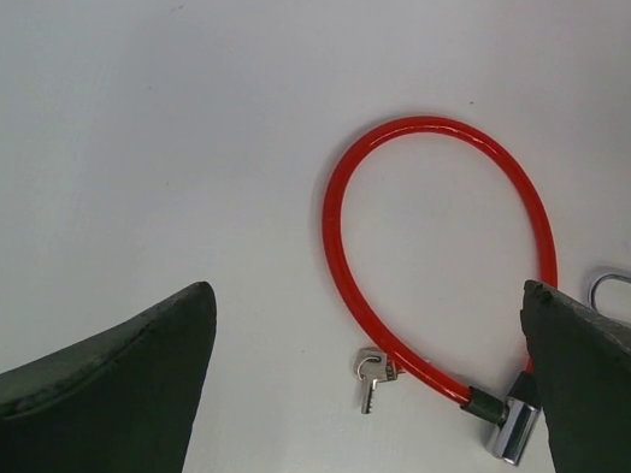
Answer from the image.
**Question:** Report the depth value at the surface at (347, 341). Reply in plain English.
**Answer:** Measured from the camera, the surface at (347, 341) is 0.347 metres away.

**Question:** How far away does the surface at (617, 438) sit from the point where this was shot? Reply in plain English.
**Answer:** From where the picture was taken, the surface at (617, 438) is about 0.086 metres away.

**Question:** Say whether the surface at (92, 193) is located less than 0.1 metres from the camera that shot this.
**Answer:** No.

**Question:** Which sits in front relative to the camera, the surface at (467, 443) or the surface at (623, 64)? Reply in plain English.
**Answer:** Between the surface at (467, 443) and the surface at (623, 64), the one closer to the camera is the surface at (467, 443).

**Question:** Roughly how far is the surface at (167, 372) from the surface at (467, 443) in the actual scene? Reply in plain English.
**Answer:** Measured point to point, the surface at (167, 372) and the surface at (467, 443) are 0.286 metres apart.

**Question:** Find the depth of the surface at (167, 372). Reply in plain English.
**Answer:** The range from the camera to the surface at (167, 372) is 0.118 metres.

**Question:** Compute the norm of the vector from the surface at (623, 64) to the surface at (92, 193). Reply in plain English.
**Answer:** The segment joining the surface at (623, 64) and the surface at (92, 193) has a length of 0.430 metres.

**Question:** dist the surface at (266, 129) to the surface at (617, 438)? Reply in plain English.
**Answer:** The distance separating the surface at (266, 129) and the surface at (617, 438) is roughly 0.314 metres.

